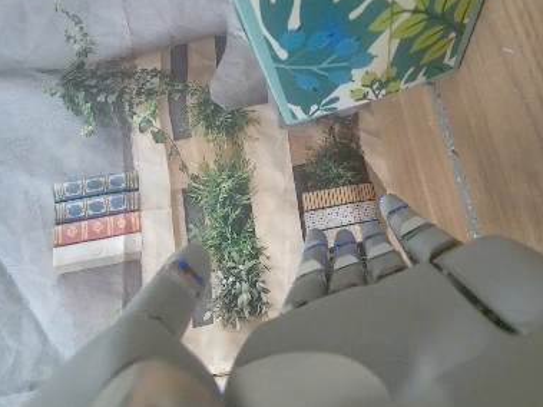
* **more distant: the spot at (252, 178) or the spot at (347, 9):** the spot at (252, 178)
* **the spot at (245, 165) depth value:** 53.5cm
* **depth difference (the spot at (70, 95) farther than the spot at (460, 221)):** 35.1cm
